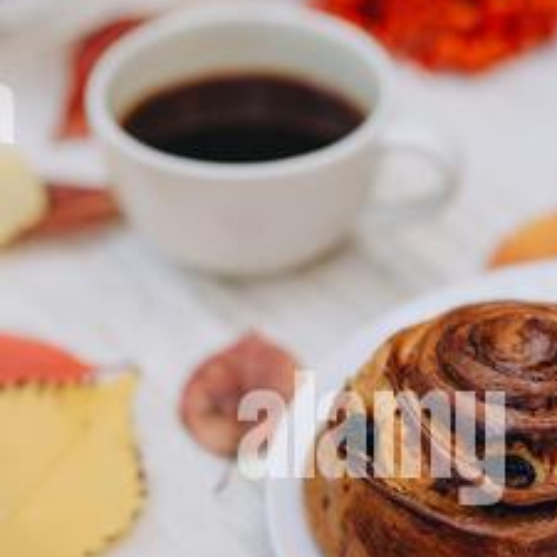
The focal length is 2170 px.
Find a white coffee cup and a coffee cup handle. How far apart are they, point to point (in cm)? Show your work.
White coffee cup: at (271, 189), depth ≈ 63.3 cm
Coffee cup handle: at (434, 164), depth ≈ 67.7 cm
Offset in the image plane ≈ 5.1 cm
Depth offset = 67.7 − 63.3 = 4.4 cm
Straight-line distance = √(offset in the image plane² + depth offset²) = √(5.1² + 4.4²) = 6.7 cm
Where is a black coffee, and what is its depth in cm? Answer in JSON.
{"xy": [243, 120], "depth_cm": 67.7}
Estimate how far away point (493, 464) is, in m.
0.520
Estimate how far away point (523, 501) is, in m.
0.519
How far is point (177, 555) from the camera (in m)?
0.593
